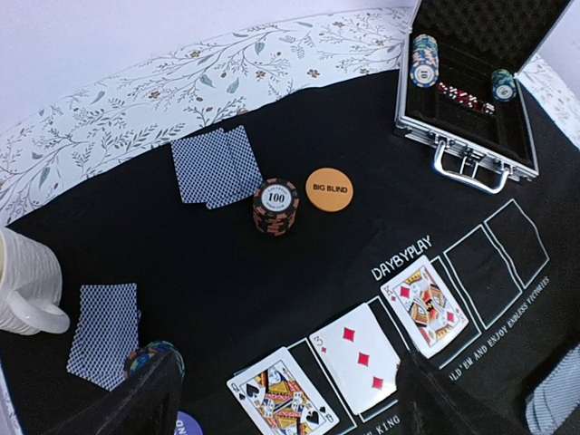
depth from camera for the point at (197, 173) 12 in
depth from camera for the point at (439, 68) 15 in
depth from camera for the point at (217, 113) 14 in
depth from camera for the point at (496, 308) 10 in
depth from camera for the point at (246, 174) 12 in
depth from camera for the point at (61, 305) 10 in
